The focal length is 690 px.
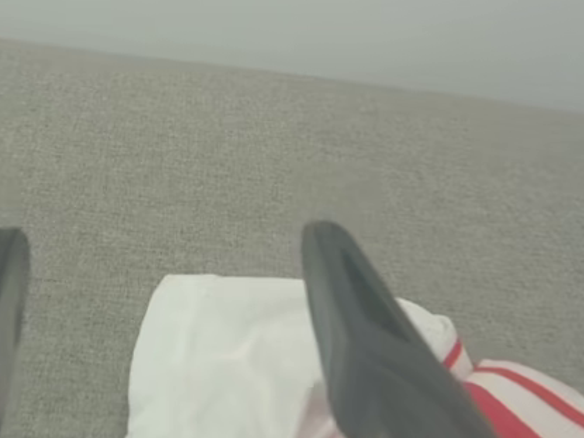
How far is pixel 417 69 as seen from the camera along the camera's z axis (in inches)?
24.53

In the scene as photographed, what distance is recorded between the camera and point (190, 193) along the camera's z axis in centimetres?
30.7

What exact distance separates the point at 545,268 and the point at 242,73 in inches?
8.36

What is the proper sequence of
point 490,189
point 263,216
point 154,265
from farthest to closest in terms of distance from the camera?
point 490,189
point 263,216
point 154,265

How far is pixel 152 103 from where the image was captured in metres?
0.374

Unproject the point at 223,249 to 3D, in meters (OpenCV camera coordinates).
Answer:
(-0.029, 0.013, 0.281)

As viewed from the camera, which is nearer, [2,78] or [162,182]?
[162,182]

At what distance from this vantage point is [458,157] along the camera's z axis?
15.02 inches

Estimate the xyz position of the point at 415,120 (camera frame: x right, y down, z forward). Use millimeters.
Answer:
(70, -57, 409)

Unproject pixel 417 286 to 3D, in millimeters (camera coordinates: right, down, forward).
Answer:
(49, 27, 285)

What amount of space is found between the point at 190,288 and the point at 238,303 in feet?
0.058

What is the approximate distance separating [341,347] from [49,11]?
0.564m

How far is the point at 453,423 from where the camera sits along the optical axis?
73 millimetres

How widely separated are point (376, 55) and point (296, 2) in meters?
0.087

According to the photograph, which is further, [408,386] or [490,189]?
[490,189]

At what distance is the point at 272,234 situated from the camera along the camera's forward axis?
0.293 metres

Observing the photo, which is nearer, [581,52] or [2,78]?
[2,78]

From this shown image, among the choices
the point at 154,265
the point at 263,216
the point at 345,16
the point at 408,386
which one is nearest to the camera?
the point at 408,386

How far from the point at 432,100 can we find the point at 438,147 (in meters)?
0.065

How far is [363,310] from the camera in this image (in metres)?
0.088

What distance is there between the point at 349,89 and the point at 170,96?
116 millimetres

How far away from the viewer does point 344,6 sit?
58.4 centimetres

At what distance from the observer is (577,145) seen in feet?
1.380
